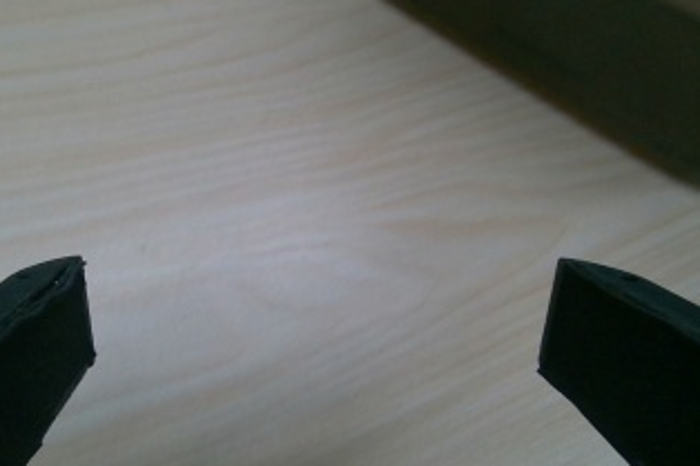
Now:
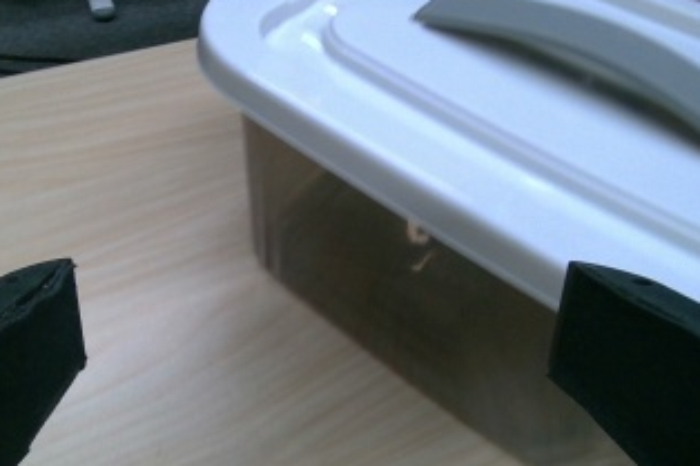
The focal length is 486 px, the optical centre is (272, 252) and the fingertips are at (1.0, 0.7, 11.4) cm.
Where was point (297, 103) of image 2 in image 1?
out of view
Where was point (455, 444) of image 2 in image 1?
[590, 154]
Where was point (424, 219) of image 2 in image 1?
out of view
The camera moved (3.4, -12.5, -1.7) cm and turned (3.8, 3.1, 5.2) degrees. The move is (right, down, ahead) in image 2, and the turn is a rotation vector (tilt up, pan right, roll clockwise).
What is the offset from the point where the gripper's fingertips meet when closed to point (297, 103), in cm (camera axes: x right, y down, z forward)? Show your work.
Same point in image 1: out of view, so can't triangulate
Estimated depth: about 15.0 cm
Right of the camera = (x - centre x) * depth / focal length = (297 - 272) * 15.0 / 486 = 0.8 cm
Down from the camera = (y - centre y) * depth / focal length = (103 - 252) * 15.0 / 486 = -4.6 cm
Offset = (right, down, depth) - fingertips = (0.8, -4.6, 15.0) - (1.0, 0.7, 11.4) = (-0.2, -5.3, 3.6) cm
Between the fingers? no
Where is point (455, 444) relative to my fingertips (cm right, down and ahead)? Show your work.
Same point in image 1: (590, 154)
Lens distortion: small
With the camera's turn undone = (590, 154) rotated by (-3.8, -3.1, -5.2) degrees = (542, 164)
Parallax in y = 164 - 444 = -280 px
Pixels from centre = 164 - 252 = -88 px
Depth = (focal length * move down - pixels from centre * move ahead) / parallax = (486 * (-12.5) - (-88) * (-1.7)) / (-280) = (-6075 - 149.6) / (-280) = -6224.6 / (-280) = 22.2 cm
Right of the camera: about 8.5 cm
Down from the camera: about 8.9 cm
Offset = (right, down, depth) - fingertips = (8.5, 8.9, 22.2) - (1.0, 0.7, 11.4) = (7.5, 8.2, 10.8) cm
Between the fingers? no
